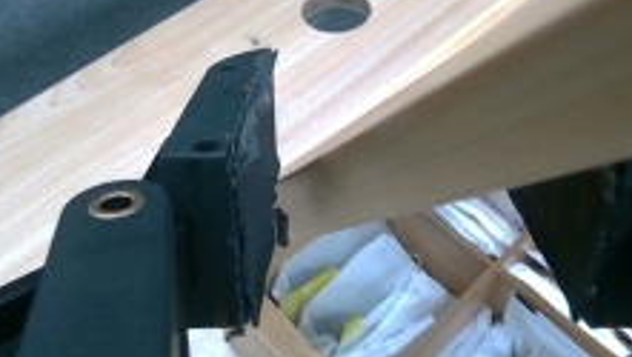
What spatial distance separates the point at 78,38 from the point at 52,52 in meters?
0.066

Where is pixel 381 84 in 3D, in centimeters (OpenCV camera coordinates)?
(4.2, -6.1, 39.3)

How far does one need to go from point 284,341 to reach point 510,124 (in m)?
0.173

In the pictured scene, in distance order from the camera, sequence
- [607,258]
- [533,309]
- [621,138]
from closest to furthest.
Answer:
[621,138]
[607,258]
[533,309]

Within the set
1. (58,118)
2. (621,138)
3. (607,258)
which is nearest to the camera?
(621,138)

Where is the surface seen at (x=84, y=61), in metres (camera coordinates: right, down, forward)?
(-0.519, -0.265, 1.405)

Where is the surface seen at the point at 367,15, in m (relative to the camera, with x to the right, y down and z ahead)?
(0.037, -0.117, 0.435)

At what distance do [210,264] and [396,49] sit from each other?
1.142ft

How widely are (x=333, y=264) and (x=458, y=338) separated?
60mm

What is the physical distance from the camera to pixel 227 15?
0.444m

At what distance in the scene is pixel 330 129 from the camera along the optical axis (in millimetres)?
372

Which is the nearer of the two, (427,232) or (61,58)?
(427,232)

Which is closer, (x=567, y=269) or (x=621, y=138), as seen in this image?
(x=621, y=138)

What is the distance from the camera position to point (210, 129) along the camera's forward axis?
3.31 inches

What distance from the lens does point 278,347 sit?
0.721ft

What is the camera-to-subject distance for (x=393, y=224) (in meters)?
0.270

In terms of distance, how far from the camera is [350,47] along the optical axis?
16.36 inches

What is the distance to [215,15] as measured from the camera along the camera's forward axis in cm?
44.5

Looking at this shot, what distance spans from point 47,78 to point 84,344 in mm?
1464

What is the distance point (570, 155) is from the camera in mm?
58

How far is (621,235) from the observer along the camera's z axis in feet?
0.254

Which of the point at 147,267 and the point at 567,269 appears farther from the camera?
the point at 567,269
